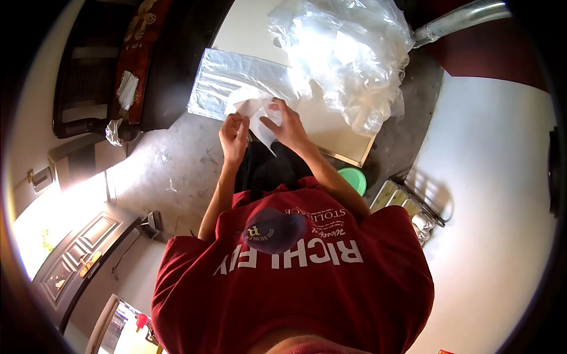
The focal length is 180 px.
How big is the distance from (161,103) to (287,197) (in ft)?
3.996

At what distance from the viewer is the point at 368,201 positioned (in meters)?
1.471

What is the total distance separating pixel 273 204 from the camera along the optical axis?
0.354 meters

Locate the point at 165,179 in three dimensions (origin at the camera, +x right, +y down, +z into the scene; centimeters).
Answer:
(-106.4, 5.6, 136.5)

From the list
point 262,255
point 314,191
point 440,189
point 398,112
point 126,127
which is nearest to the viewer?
point 262,255

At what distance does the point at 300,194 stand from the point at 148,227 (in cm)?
192.4

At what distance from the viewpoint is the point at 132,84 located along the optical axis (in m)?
0.690

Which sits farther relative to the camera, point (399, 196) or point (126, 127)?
point (399, 196)

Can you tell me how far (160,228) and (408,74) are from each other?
271.2cm

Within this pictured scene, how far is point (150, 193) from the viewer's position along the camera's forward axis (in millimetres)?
1370

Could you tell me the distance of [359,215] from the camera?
38.6cm

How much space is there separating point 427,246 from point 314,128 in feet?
3.598

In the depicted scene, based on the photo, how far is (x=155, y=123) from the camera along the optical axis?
1043mm

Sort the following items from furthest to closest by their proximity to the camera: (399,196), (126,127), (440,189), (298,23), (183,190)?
(183,190) → (399,196) → (440,189) → (126,127) → (298,23)

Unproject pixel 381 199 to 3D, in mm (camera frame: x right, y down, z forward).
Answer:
(856, 228, 1420)

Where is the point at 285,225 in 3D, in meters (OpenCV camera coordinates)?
(0.002, 0.087, 0.294)

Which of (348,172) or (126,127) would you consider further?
(348,172)

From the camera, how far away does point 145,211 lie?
4.607 feet

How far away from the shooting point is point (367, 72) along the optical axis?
19.51 inches

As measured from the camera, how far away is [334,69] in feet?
1.762

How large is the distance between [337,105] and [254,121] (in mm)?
325

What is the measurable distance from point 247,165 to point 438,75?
5.517ft
